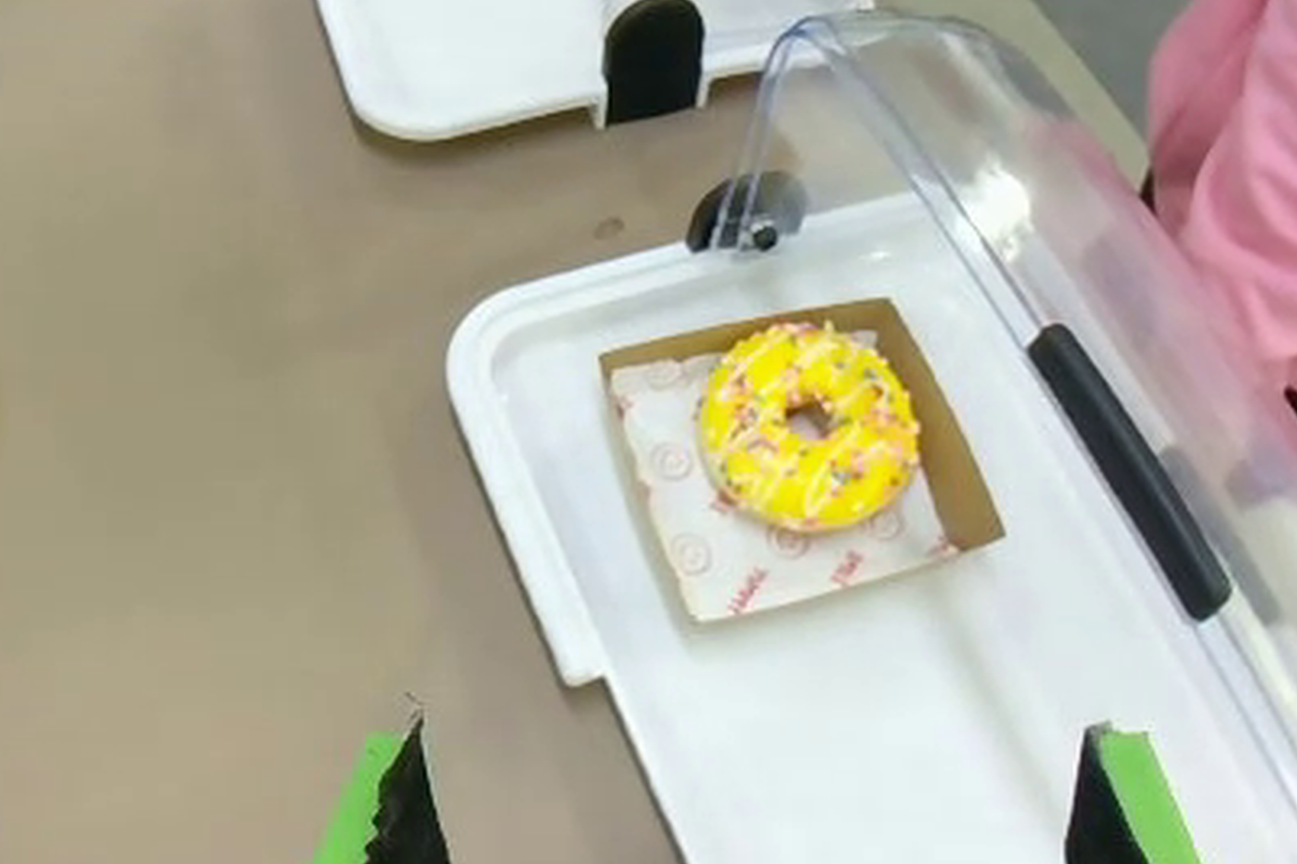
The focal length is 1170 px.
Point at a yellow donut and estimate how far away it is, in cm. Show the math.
Location: (810, 487)
Opposite edges: (700, 427), (916, 427)
Span in the image = 916 − 700 = 216 px
Physical span ≈ 9.4 cm
Distance = focal length × physical span / span in the image = 1170 × 9.4 / 216 = 50.9 cm
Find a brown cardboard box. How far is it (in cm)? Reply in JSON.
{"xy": [968, 519], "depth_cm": 49.2}
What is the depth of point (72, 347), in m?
0.495
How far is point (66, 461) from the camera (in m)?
0.466
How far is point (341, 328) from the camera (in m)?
0.523
